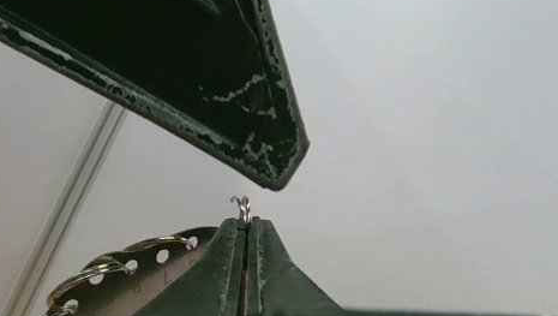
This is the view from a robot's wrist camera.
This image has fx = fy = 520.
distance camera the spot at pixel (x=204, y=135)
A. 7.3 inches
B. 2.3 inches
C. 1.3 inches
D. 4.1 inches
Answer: D. 4.1 inches
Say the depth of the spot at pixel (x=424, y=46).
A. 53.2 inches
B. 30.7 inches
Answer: B. 30.7 inches
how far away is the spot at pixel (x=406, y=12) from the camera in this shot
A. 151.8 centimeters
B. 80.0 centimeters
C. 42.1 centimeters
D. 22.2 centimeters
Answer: B. 80.0 centimeters
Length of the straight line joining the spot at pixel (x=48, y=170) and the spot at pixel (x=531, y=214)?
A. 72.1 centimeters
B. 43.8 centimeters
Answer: A. 72.1 centimeters
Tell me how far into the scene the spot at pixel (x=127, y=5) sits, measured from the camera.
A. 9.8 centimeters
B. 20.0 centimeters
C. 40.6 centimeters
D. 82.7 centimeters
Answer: A. 9.8 centimeters
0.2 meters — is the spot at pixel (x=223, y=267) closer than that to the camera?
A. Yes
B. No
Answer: A. Yes
